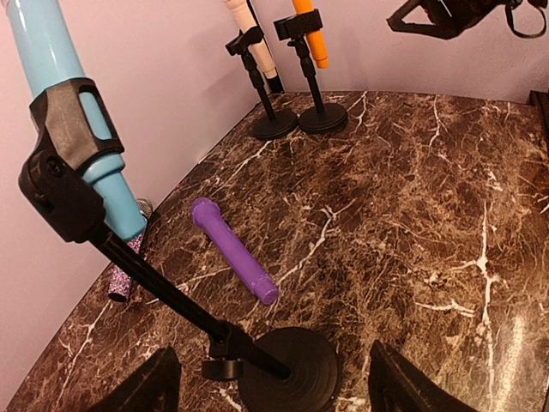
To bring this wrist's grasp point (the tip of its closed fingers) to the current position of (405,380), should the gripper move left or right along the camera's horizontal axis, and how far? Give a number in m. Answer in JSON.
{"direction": "right", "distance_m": 0.035}

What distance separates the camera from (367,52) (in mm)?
645

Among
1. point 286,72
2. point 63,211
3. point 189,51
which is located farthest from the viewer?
point 286,72

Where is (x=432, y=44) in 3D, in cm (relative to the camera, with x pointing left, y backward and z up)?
(-37.8, -52.8, 37.2)

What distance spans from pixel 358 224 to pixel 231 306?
20.5cm

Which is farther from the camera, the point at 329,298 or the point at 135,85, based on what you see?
the point at 135,85

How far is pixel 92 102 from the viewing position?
124 mm

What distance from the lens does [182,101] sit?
2.080ft

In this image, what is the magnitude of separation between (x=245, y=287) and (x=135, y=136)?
0.395 metres

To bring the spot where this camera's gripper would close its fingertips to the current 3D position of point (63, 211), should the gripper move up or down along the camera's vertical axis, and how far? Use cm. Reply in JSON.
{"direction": "up", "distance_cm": 5.2}

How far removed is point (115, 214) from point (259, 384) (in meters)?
0.238

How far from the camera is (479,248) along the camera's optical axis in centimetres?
29.4

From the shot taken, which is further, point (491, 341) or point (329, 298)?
point (329, 298)

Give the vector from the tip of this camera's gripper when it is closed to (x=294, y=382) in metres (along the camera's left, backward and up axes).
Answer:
(-0.025, -0.168, -0.122)

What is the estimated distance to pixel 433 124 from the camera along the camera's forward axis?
481mm

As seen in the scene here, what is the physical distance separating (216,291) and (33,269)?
37.1cm

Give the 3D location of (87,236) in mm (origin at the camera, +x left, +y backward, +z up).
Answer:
(77, -110, -13)

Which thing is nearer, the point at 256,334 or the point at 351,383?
the point at 351,383

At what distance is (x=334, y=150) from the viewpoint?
528 millimetres

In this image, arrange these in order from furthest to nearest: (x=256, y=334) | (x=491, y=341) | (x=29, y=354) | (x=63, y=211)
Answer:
(x=29, y=354) → (x=256, y=334) → (x=491, y=341) → (x=63, y=211)

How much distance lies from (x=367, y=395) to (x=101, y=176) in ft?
0.959

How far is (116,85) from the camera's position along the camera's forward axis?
50.2 cm

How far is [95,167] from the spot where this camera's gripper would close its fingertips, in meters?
0.115

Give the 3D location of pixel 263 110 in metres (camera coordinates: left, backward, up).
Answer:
(0.010, -0.757, 0.258)

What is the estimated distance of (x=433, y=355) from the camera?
24.0 cm

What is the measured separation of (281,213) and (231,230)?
85mm

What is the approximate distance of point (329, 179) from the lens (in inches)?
18.84
